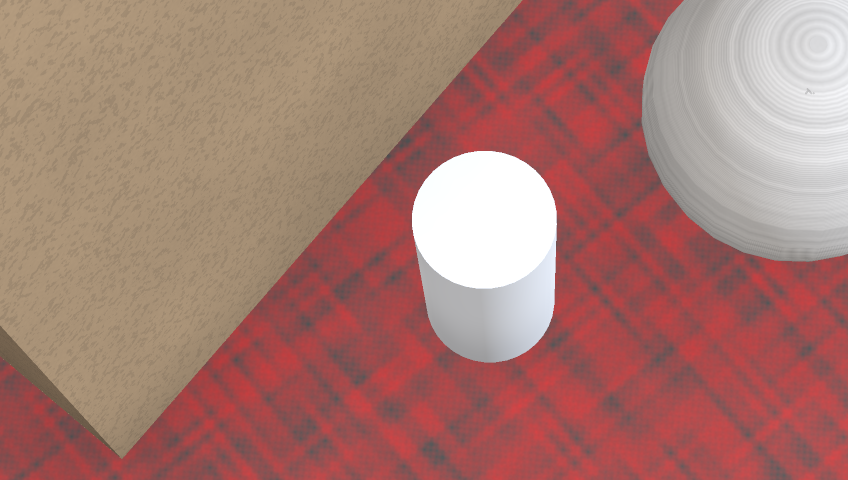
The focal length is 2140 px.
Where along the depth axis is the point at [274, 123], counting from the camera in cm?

approx. 44.9 centimetres

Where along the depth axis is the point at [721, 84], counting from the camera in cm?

approx. 46.4 centimetres

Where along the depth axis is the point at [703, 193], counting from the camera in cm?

approx. 47.6 centimetres

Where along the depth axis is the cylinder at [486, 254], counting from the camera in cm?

approx. 45.7 centimetres

